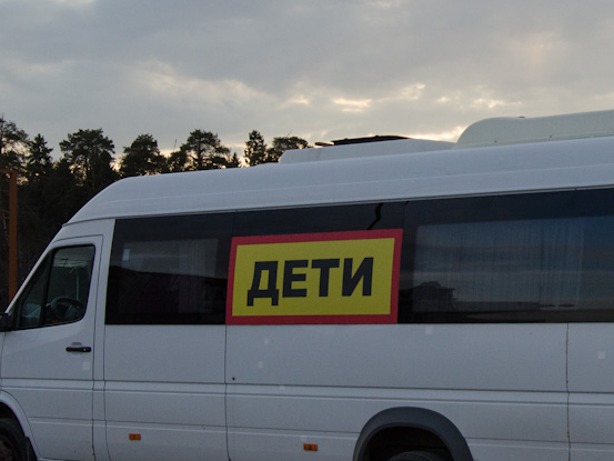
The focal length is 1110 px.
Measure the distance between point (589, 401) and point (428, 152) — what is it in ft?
7.58

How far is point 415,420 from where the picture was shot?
7758 millimetres

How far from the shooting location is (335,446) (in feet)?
27.2

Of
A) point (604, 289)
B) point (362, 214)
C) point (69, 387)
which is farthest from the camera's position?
point (69, 387)

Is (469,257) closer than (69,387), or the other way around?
(469,257)

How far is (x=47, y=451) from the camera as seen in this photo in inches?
407

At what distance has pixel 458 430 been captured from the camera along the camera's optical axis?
762 cm

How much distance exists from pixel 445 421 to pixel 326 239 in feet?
5.84

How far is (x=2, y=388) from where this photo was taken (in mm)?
10720

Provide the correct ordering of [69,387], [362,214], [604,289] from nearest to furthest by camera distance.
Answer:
1. [604,289]
2. [362,214]
3. [69,387]

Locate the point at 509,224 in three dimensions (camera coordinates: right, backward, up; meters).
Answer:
(1.41, -7.66, 0.04)

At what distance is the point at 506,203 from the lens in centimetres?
773

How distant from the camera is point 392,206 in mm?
8326

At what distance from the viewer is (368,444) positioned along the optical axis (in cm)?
809

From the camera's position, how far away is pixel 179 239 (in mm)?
9606

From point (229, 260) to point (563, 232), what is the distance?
2.98 m

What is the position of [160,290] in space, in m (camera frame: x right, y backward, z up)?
(-1.26, -9.65, -0.52)

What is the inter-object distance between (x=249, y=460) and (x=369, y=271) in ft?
6.12

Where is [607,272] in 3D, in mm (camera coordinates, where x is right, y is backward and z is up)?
(1960, -7089, -275)

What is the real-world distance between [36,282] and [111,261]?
99 cm

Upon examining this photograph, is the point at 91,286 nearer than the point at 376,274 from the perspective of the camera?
No

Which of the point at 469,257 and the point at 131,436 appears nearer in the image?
the point at 469,257

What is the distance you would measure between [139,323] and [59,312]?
1051 millimetres
